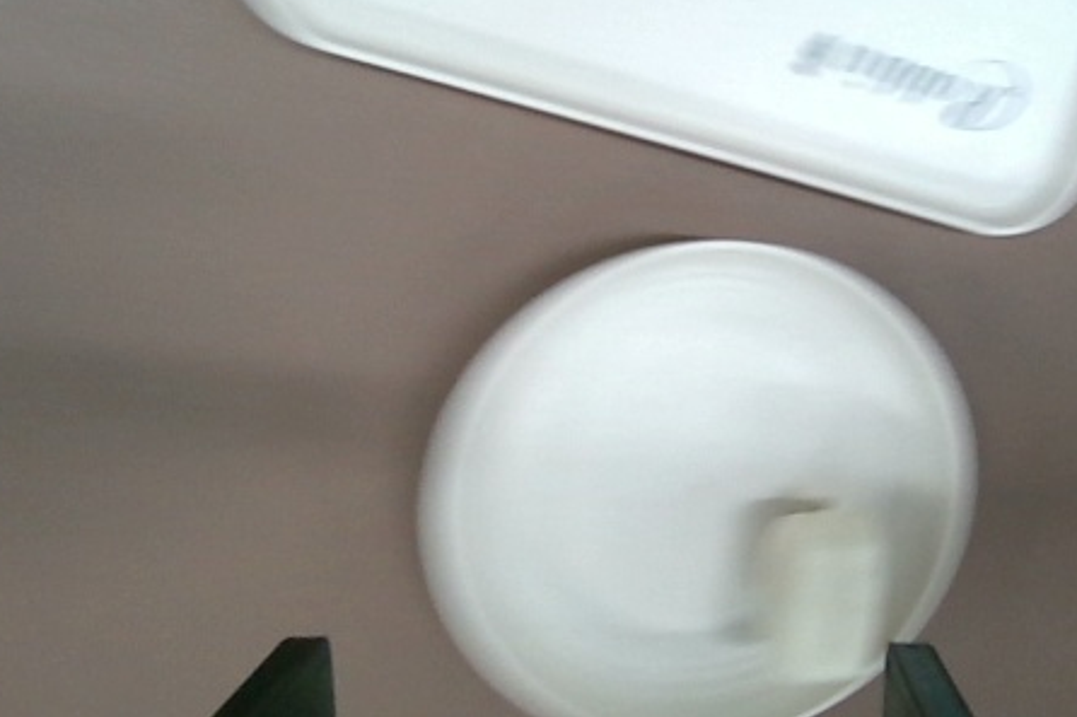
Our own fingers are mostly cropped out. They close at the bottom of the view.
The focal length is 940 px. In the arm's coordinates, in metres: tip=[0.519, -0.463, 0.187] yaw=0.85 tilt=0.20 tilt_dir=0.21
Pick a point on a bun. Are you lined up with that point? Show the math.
Bun: at (829, 587)
Where the gripper would land: (555, 412)
Error right in the picture: about 0.098 m
Error up in the picture: about -0.071 m
Picture right, in the arm's axes = (cos(yaw), sin(yaw)) = (cos(0.85), sin(0.85)) = (0.660, 0.751)
Picture up, in the arm's axes = (-sin(yaw), cos(yaw)) = (-0.751, 0.660)
Move = error right * picture right + error up * picture up = 0.098 * (0.660, 0.751) + (-0.071) * (-0.751, 0.660) = (0.118, 0.027) m
Target = tip + move = (0.519, -0.463) + (0.118, 0.027) = (0.637, -0.436) m
Distance to move = sqrt(0.118^2 + 0.027^2) = 0.121 m
Lined up (within 0.02 m)? 0.121 >= 0.02, so no
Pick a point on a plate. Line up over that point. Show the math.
Plate: at (612, 479)
Where the gripper would land: (555, 412)
Error right in the picture: about 0.019 m
Error up in the picture: about -0.028 m
Picture right, in the arm's axes = (cos(yaw), sin(yaw)) = (cos(0.85), sin(0.85)) = (0.660, 0.751)
Picture up, in the arm's axes = (-sin(yaw), cos(yaw)) = (-0.751, 0.660)
Move = error right * picture right + error up * picture up = 0.019 * (0.660, 0.751) + (-0.028) * (-0.751, 0.660) = (0.034, -0.004) m
Target = tip + move = (0.519, -0.463) + (0.034, -0.004) = (0.553, -0.467) m
Distance to move = sqrt(0.034^2 + (-0.004)^2) = 0.034 m
Lined up already (within 0.02 m)? 0.034 >= 0.02, so no
